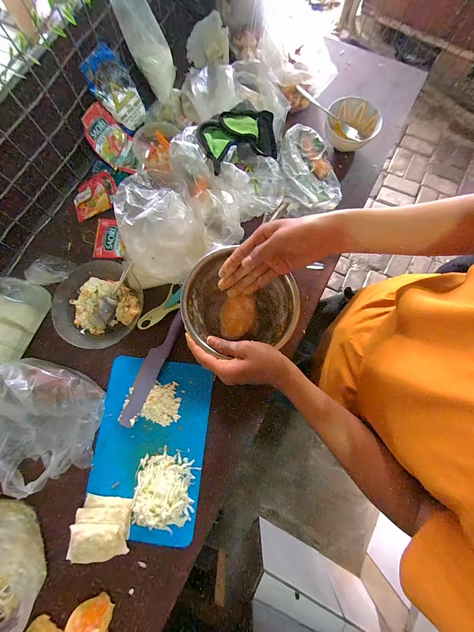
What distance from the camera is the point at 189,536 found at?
16.34 inches

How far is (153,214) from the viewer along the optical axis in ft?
1.320

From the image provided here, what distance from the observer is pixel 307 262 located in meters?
0.384

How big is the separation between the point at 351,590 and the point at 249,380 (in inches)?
49.19

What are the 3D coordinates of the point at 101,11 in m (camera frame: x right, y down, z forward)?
(-0.234, -0.527, 0.445)

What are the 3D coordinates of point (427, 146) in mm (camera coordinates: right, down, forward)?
(1156, -1027, 1557)

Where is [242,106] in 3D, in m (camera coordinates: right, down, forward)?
(0.011, -0.399, 0.489)

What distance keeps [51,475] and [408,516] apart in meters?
0.519

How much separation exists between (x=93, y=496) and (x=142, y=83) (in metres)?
0.806

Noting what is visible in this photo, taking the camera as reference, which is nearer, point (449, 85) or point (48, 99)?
point (48, 99)

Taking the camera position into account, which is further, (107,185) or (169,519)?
(107,185)

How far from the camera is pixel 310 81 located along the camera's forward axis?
52.5 centimetres

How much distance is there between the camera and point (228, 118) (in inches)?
18.80

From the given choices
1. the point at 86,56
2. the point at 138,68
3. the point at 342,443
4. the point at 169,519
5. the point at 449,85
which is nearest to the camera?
the point at 342,443

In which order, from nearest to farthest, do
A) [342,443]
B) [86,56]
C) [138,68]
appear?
1. [342,443]
2. [86,56]
3. [138,68]

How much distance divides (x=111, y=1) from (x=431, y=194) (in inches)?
67.59

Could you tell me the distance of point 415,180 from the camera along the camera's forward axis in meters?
1.556

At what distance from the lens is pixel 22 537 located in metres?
0.392

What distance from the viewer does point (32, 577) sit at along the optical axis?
0.379 metres

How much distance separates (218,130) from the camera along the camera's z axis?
18.62 inches

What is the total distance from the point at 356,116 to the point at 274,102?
0.181 m

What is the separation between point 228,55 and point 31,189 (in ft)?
1.754

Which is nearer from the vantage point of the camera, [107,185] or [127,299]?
[127,299]
